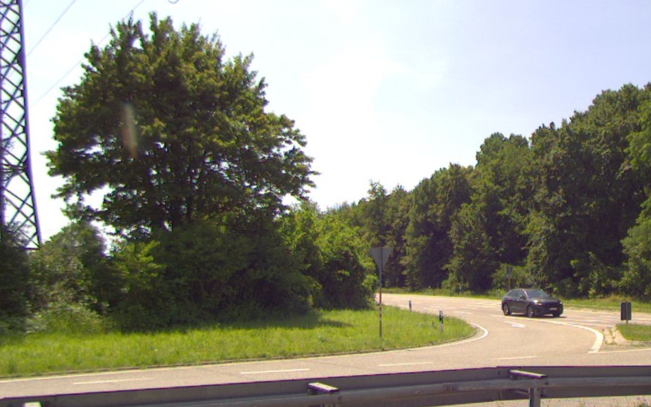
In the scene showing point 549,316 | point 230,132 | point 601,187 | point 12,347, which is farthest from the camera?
point 601,187

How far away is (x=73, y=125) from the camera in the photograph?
85.8 ft

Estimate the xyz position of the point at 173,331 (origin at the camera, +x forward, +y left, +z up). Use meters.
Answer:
(19.27, 4.12, -3.43)

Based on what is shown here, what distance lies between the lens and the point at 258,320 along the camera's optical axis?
23.0 meters

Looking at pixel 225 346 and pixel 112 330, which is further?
pixel 112 330

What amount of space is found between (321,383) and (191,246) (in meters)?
13.6

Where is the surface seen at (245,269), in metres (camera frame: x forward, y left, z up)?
(24.72, 2.76, -2.29)

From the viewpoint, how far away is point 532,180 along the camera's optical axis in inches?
2897

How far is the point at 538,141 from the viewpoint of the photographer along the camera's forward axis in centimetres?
7625

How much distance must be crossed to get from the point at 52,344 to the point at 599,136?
5725 centimetres

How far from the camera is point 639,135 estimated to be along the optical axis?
52.0 m

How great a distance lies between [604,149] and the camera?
61.0 meters

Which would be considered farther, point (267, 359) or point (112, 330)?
point (112, 330)

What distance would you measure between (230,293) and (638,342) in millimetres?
14175

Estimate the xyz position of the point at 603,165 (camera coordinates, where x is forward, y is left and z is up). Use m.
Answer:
(62.93, -26.87, 3.72)

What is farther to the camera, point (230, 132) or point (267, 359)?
point (230, 132)

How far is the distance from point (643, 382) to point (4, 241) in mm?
20771

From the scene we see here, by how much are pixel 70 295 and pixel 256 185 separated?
7.52 m

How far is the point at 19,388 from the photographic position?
11.2 m

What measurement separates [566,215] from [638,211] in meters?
10.8

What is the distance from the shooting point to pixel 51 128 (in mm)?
26890

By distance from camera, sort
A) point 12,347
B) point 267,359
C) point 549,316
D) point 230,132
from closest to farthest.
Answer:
point 267,359
point 12,347
point 230,132
point 549,316

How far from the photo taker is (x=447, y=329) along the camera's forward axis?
79.3ft
